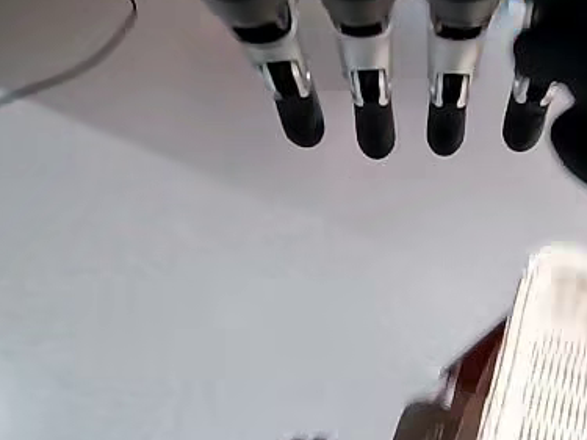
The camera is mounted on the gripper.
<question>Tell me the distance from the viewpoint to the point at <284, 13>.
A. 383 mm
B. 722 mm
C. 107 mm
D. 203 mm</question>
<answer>C</answer>
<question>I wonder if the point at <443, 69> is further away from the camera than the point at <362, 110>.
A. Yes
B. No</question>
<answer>B</answer>
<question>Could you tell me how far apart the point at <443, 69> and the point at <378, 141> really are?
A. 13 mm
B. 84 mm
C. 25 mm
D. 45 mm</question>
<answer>D</answer>
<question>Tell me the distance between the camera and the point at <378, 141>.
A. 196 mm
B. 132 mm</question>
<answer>A</answer>
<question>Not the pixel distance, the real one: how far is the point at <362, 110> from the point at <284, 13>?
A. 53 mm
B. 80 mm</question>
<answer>B</answer>
